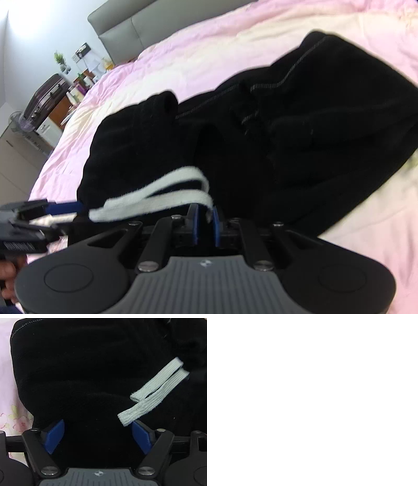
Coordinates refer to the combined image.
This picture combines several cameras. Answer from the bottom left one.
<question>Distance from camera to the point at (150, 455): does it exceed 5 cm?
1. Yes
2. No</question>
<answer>1</answer>
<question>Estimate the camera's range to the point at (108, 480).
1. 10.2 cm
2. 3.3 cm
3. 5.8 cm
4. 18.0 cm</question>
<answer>3</answer>
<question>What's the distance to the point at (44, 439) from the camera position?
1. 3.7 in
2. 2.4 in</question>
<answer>1</answer>
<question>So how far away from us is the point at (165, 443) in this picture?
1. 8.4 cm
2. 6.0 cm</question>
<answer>1</answer>
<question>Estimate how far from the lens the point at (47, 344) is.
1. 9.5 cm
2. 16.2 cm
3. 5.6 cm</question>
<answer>2</answer>
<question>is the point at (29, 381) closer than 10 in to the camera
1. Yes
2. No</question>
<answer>1</answer>
